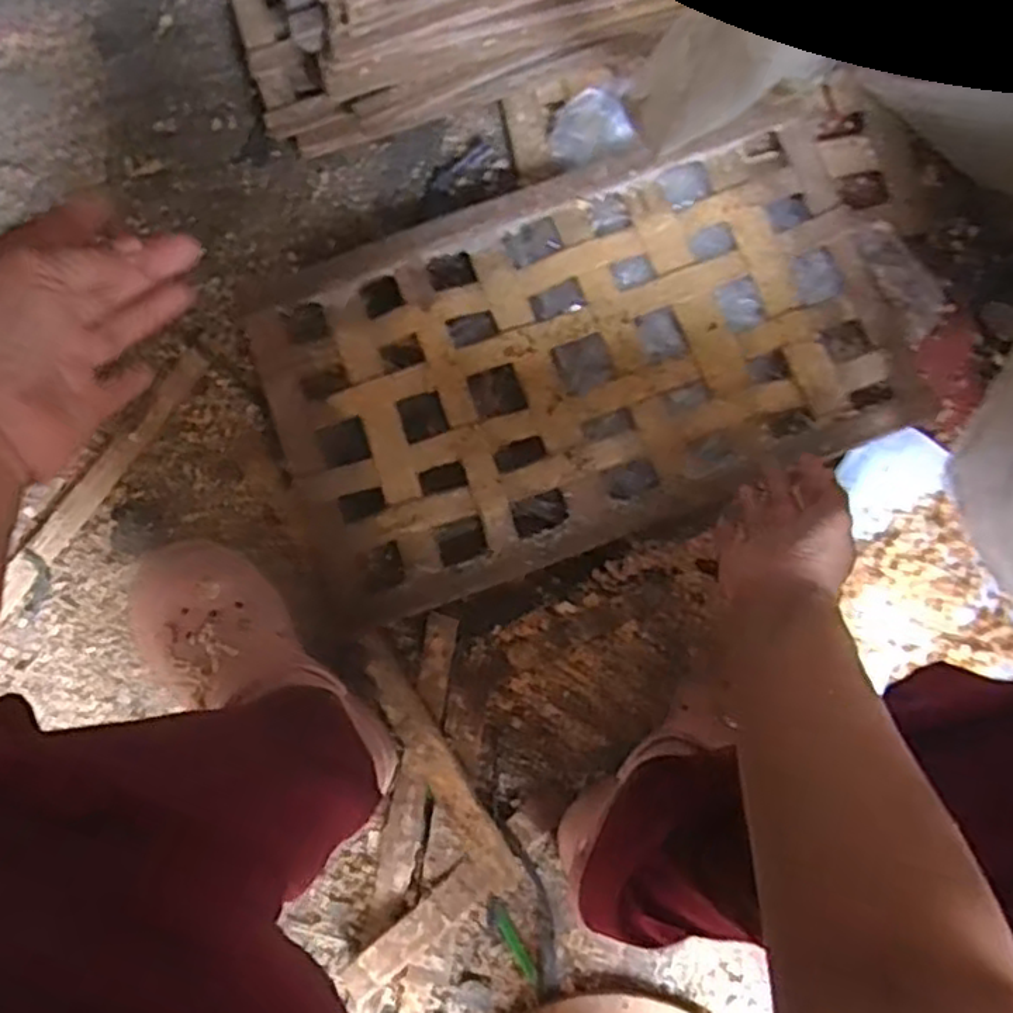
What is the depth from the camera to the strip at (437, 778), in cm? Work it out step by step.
Edges: (360, 641), (511, 892)
True size across the line of sight ≈ 24.0 cm
Size in pixels = sqrt((511 - 360)^2 + (892 - 641)^2) = 293 px
Focal length ≈ 850 px
Depth = focal length * true size / size in pixels = 850 * 24.0 / 293 = 69.6 cm
